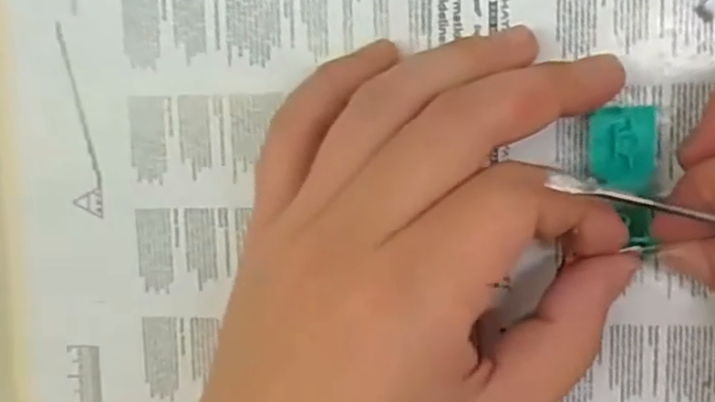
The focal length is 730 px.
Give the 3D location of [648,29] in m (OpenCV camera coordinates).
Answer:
(0.083, -0.049, 0.204)

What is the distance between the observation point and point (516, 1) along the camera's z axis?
209 millimetres

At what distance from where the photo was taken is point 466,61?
18.8 cm

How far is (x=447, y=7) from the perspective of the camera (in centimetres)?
21.3

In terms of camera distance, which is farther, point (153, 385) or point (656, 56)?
point (153, 385)

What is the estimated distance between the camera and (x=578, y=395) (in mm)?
219

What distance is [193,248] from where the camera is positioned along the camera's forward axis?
0.766 feet

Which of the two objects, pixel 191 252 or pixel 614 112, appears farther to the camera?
pixel 191 252

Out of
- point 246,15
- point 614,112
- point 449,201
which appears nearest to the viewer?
point 449,201

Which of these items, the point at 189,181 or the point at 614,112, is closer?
the point at 614,112

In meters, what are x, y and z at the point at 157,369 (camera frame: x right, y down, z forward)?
(-0.064, 0.054, 0.240)

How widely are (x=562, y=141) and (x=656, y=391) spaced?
0.262 feet

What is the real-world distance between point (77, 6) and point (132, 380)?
0.392 feet

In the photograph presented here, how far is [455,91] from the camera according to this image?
0.595 feet

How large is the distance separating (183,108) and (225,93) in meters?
0.014

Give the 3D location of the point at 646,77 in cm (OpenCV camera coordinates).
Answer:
(8.3, -3.6, 20.6)

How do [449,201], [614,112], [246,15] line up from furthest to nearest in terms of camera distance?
[246,15]
[614,112]
[449,201]

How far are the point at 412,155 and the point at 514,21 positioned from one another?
6.5cm

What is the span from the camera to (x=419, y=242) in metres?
0.160

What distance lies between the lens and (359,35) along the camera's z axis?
217 mm

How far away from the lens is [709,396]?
0.697ft

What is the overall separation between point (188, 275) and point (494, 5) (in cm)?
12.5

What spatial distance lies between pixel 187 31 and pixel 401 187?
0.098 m
